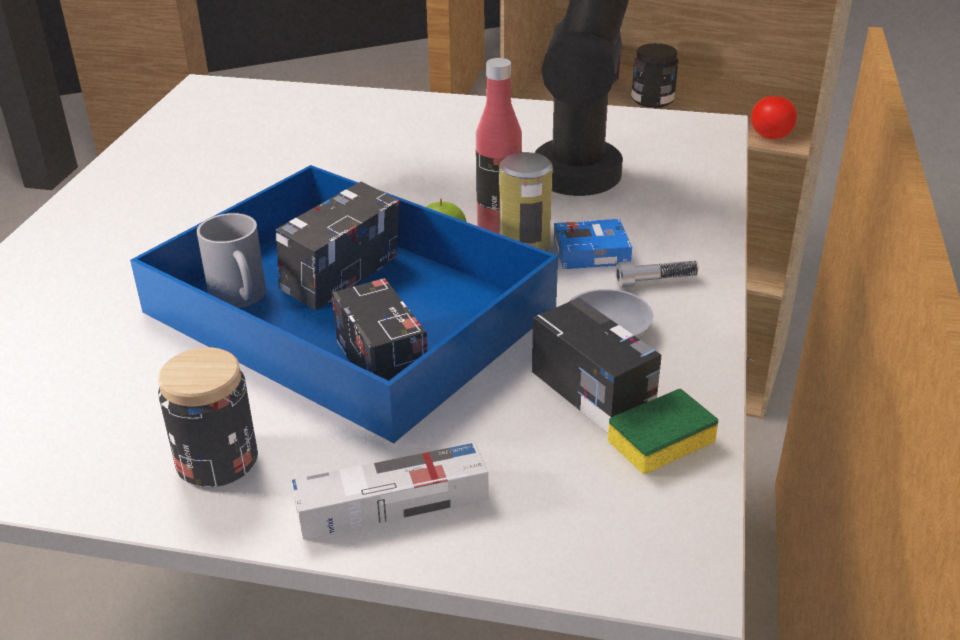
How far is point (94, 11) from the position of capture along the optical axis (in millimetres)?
2968

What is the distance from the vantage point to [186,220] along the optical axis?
4.796 ft

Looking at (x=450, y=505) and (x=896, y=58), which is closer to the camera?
(x=450, y=505)

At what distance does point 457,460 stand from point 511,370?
0.197 m

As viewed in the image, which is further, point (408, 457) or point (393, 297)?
point (393, 297)

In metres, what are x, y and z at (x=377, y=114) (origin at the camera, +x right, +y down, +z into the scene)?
(-0.169, -0.338, 1.743)

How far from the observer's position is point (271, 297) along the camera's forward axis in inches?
51.09

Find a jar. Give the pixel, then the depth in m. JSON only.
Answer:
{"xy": [207, 417], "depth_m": 0.976}

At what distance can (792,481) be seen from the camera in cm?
190.6

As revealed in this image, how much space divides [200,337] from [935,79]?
3.436 meters

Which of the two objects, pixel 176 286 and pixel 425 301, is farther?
pixel 425 301

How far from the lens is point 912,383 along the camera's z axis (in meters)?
1.079

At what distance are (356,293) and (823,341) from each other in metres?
0.885

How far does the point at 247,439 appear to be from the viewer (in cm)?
102.4

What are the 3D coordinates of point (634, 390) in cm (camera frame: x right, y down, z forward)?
(15.7, 7.2, 107.6)

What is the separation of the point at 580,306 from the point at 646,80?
1096mm

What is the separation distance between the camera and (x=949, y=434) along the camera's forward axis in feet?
3.027

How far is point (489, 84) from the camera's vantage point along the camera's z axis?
1.317 metres
